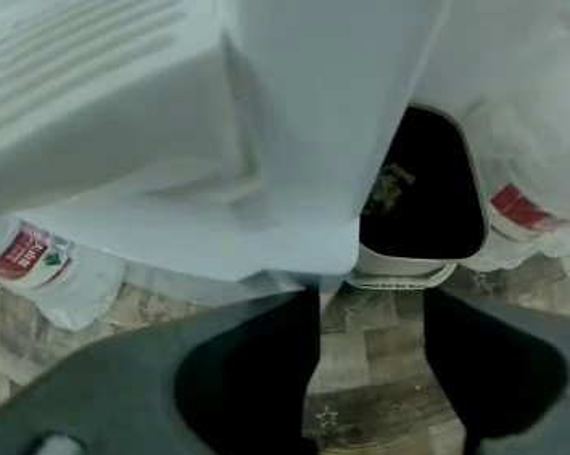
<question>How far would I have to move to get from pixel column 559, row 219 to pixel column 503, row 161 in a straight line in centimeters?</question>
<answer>12.7</answer>
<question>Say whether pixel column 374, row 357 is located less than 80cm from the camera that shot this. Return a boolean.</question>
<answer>True</answer>
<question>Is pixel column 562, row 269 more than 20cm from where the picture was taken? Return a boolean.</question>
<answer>True</answer>
